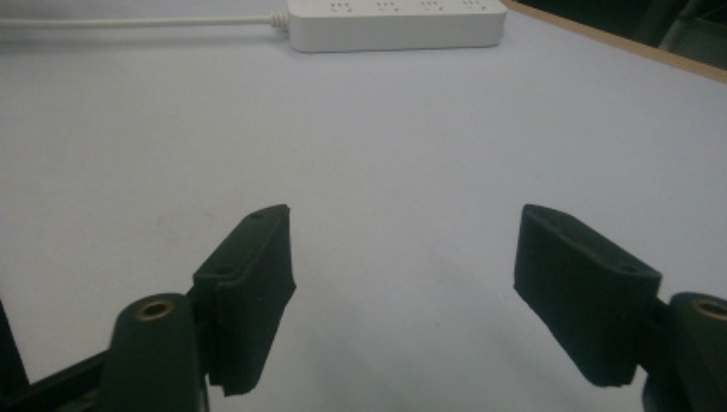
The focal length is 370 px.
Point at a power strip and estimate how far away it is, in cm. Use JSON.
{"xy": [335, 24], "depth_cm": 31.5}
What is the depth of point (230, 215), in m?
0.191
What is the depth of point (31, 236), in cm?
17.4
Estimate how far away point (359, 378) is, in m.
0.139
